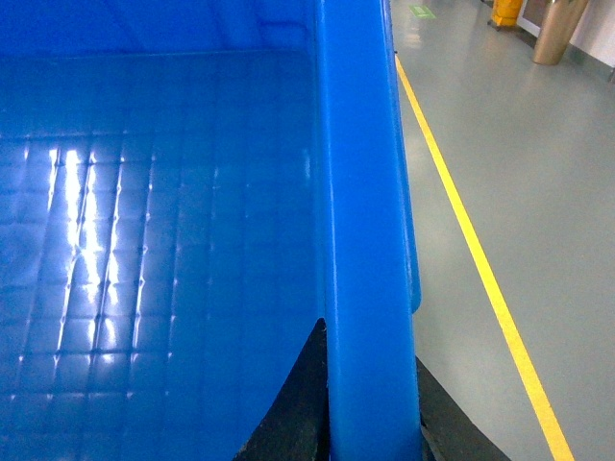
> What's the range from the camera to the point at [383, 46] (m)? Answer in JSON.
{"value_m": 0.087}
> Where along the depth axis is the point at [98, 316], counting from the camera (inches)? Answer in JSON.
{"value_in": 9.1}
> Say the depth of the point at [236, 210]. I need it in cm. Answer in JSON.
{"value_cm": 24.5}
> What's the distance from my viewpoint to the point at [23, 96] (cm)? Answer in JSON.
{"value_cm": 27.5}
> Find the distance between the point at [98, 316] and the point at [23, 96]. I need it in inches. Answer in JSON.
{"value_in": 6.8}
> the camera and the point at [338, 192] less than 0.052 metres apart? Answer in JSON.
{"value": false}
